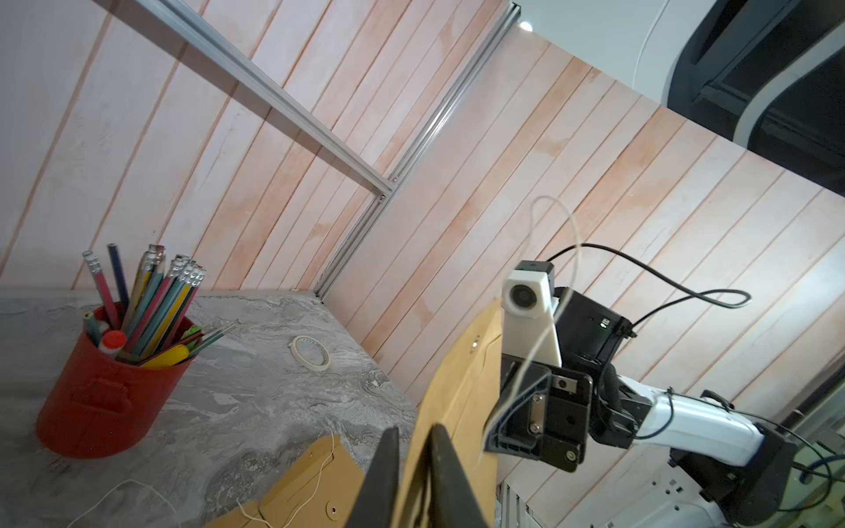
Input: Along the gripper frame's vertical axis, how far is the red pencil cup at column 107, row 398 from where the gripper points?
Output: 13 cm down.
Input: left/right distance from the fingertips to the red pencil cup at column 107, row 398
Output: 28 cm to the left.
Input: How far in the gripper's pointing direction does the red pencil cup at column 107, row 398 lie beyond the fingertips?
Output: About 13 cm.
